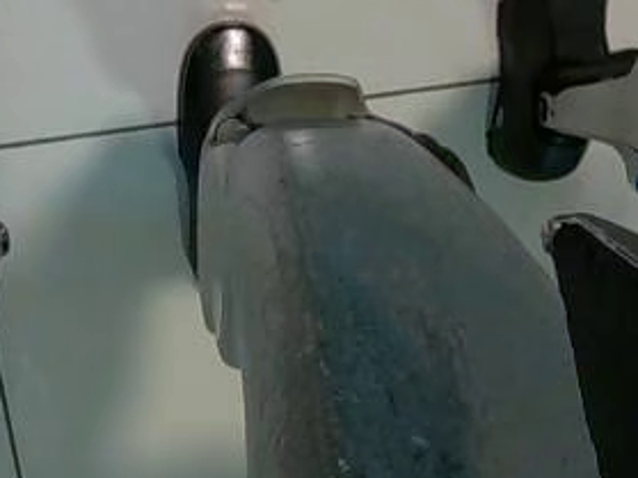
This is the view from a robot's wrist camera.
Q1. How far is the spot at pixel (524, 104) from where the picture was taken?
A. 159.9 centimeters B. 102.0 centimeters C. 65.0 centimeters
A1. C.

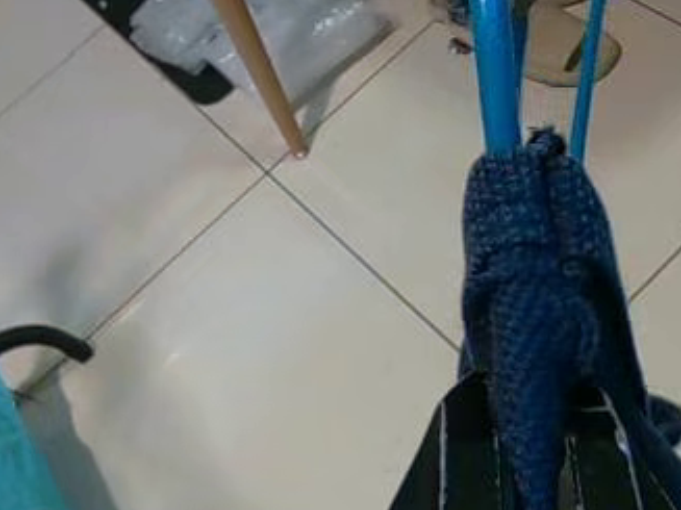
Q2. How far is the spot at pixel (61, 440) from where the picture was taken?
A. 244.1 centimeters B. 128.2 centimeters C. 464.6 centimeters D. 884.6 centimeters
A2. B.

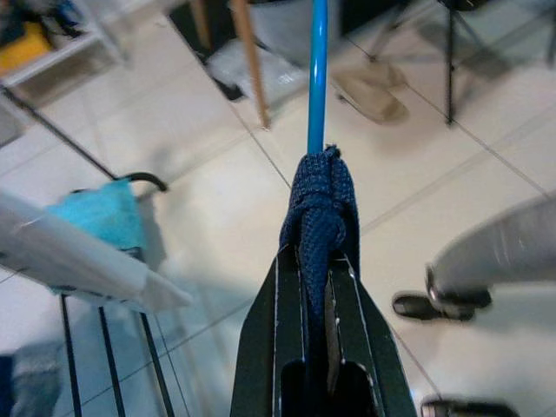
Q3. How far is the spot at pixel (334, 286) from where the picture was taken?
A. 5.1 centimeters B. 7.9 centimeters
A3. B.

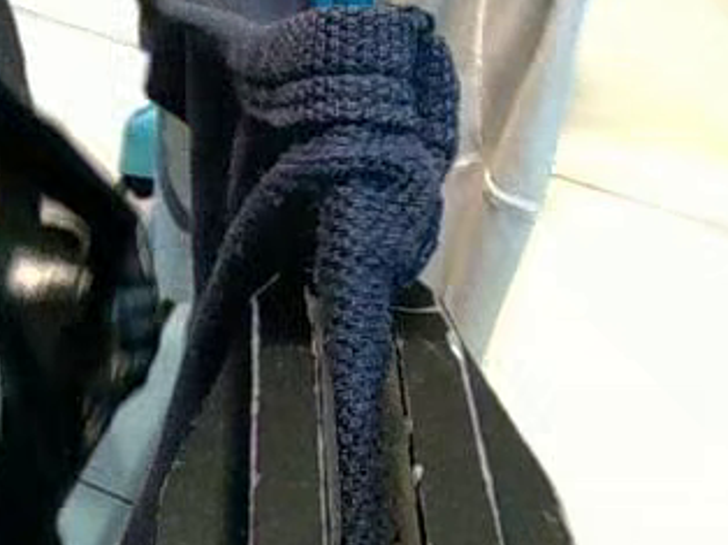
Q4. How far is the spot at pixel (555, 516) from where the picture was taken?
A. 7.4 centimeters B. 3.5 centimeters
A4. A.

